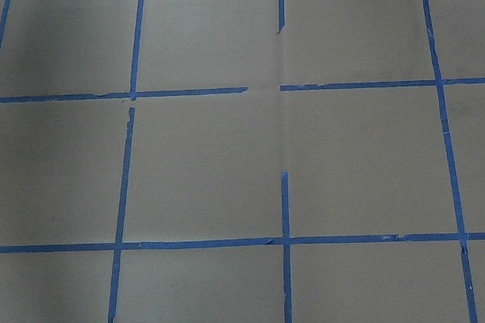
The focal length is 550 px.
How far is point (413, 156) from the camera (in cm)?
82.8
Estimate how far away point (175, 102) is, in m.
0.880
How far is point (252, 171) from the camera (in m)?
0.830
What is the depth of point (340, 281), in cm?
75.9
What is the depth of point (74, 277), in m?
0.778
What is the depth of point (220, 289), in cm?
76.5
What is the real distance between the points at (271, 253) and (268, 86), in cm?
26.2
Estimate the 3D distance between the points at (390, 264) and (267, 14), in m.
0.446
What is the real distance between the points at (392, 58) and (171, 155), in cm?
38.4
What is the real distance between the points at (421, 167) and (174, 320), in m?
0.411
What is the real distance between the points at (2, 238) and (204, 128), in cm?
33.1
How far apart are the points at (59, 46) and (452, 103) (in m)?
0.653
